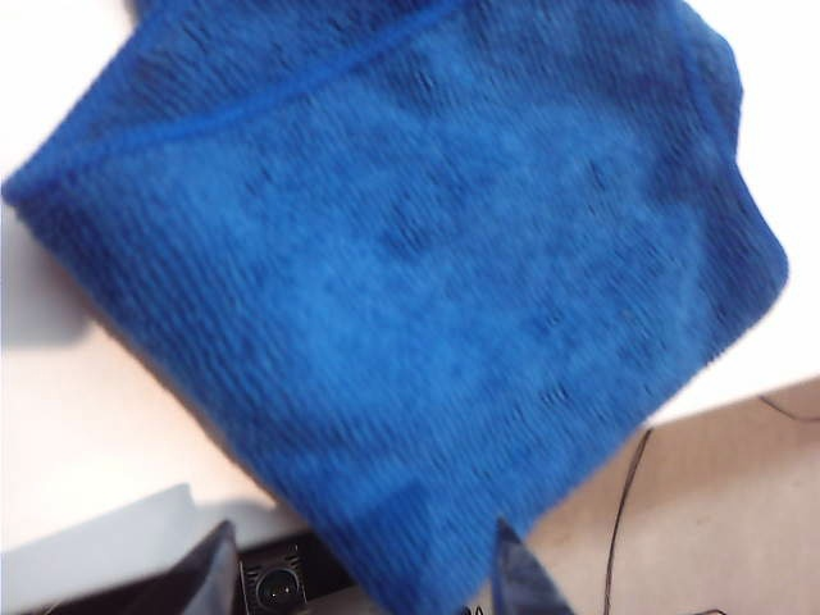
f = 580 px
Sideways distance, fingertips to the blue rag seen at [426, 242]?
right by 0.4 inches
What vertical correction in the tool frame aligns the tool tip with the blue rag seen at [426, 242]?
up by 1.1 inches
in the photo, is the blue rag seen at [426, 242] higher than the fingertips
yes
